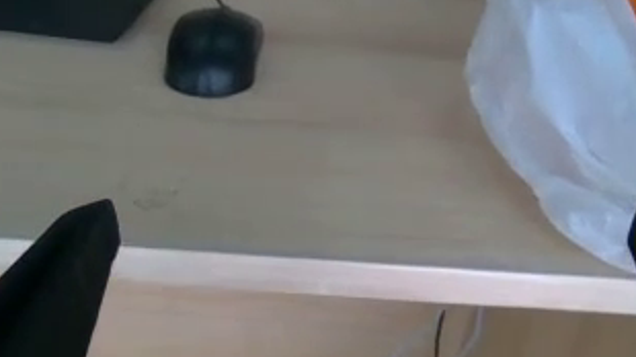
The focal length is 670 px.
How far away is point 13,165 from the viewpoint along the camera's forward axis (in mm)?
302

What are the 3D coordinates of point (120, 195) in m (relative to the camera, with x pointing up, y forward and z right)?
(-0.008, 0.291, -0.086)

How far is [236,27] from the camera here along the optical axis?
0.383m

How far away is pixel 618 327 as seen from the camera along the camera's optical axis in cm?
50.3

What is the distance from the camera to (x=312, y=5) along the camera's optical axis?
493 millimetres

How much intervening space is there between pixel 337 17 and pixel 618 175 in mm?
266

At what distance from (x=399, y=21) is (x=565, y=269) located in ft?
0.866

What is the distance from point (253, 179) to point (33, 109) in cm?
12.3

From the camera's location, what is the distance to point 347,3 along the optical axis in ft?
1.650

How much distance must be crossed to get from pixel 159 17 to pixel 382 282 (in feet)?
0.877

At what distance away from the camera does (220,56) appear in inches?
14.67

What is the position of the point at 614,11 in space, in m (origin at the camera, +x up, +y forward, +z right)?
(0.071, 0.291, 0.126)

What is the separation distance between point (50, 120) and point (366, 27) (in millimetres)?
224

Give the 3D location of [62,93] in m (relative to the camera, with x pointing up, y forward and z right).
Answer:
(0.044, 0.359, -0.135)

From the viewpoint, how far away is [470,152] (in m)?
0.344

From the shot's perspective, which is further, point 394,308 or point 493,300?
point 394,308

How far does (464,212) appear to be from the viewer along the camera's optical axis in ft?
0.985

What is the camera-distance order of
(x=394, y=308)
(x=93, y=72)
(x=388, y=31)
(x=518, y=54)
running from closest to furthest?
(x=518, y=54) → (x=93, y=72) → (x=388, y=31) → (x=394, y=308)

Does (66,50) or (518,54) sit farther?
(66,50)

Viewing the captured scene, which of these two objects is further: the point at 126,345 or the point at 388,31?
the point at 126,345

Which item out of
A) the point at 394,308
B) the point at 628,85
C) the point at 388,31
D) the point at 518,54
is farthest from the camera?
the point at 394,308

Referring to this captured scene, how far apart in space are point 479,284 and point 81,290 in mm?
192

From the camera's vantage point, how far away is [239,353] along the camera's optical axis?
0.910m
